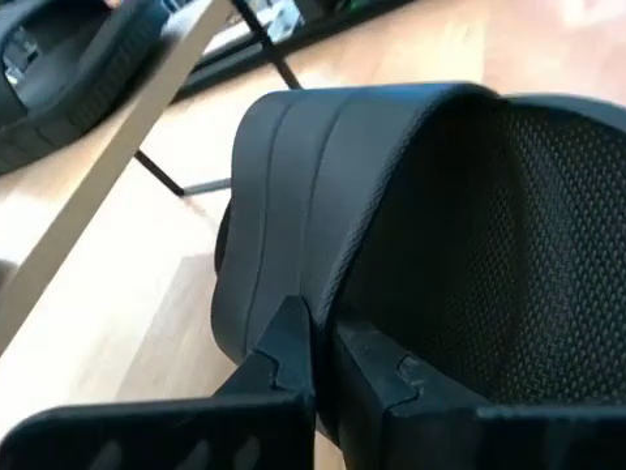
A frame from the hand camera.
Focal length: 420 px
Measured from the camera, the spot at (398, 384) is 6.4 cm away.
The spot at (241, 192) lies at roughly 13.1 cm from the camera.
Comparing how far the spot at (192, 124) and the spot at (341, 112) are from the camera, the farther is the spot at (192, 124).
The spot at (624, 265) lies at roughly 9.9 cm from the camera.
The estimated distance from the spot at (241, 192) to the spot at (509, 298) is 8.1 cm.
